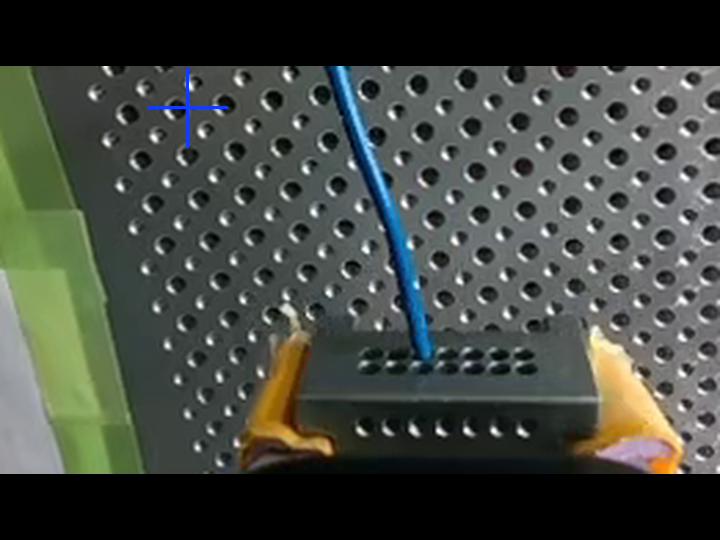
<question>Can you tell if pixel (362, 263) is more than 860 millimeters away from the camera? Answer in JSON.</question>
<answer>{"estimate": false}</answer>
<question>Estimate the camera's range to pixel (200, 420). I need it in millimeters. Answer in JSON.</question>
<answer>{"estimate_mm": 420}</answer>
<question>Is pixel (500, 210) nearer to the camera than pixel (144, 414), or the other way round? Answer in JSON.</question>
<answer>{"estimate": "pixel (500, 210)"}</answer>
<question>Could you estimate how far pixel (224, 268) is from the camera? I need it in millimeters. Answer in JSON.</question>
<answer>{"estimate_mm": 380}</answer>
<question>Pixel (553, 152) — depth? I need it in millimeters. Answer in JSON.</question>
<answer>{"estimate_mm": 342}</answer>
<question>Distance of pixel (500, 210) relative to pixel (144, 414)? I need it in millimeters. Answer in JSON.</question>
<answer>{"estimate_mm": 202}</answer>
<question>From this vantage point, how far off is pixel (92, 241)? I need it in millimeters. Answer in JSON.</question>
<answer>{"estimate_mm": 380}</answer>
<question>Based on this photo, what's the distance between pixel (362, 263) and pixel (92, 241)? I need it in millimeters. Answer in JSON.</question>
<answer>{"estimate_mm": 119}</answer>
